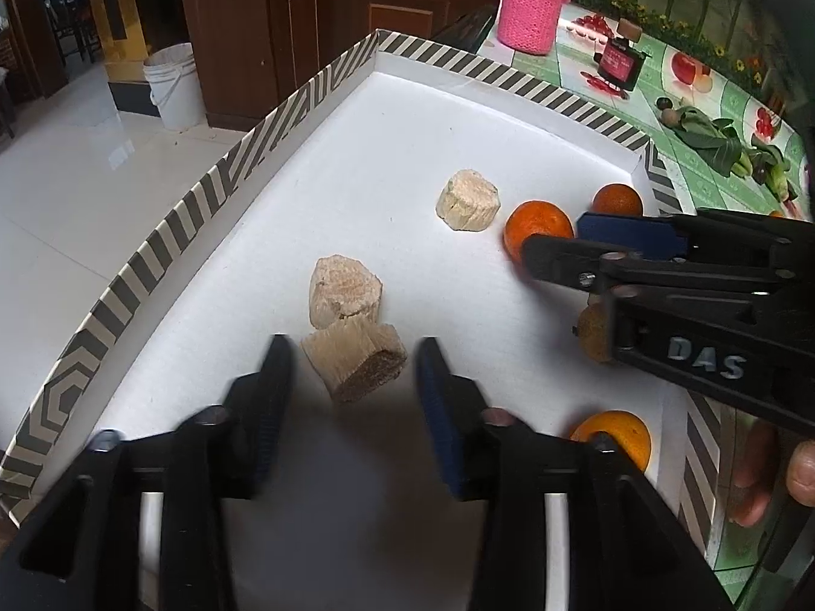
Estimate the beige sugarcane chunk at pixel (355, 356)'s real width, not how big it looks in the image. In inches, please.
My estimate is 1.0 in.
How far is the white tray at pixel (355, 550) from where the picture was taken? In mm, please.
Maybe 90 mm.
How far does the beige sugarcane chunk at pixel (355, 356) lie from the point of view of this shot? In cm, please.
Roughly 10.2 cm from the viewpoint.
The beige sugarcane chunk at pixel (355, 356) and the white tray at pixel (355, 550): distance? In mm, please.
Around 64 mm.
